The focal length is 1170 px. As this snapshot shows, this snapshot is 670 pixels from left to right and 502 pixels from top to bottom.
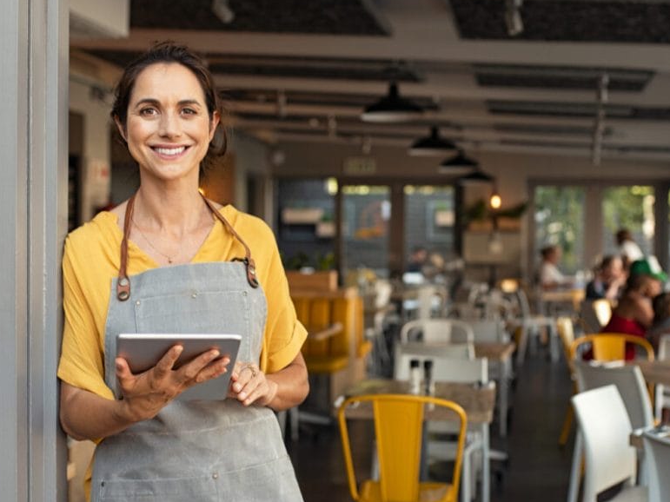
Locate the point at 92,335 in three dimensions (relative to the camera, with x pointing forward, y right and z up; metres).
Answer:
(2.04, -0.42, -0.15)

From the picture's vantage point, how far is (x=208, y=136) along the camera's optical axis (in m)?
2.12

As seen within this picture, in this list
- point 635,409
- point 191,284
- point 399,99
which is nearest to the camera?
point 191,284

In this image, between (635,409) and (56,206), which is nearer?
(56,206)

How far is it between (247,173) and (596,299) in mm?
8122

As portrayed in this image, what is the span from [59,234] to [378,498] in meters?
2.85

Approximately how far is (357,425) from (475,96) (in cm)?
466

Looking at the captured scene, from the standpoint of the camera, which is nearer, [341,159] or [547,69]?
[547,69]

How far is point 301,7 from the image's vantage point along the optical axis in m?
8.24

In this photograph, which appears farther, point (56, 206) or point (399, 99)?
point (399, 99)

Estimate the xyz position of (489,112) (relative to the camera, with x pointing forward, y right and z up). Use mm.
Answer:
(15013, 1970, 1766)

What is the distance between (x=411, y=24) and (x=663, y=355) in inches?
143

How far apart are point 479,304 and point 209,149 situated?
12126mm

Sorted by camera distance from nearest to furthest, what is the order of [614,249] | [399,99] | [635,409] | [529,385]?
1. [635,409]
2. [399,99]
3. [529,385]
4. [614,249]

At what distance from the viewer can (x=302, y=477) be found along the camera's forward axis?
24.0 feet

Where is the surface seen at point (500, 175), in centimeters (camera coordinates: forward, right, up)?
(2032, 285, 131)

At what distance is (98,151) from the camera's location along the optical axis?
40.1 feet

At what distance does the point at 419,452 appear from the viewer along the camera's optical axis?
4.58 m

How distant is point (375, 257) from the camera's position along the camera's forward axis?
69.4 ft

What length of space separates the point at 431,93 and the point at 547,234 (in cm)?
887

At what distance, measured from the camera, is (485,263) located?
20461 mm

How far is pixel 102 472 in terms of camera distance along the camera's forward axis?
2087 millimetres

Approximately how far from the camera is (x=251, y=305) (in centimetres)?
210
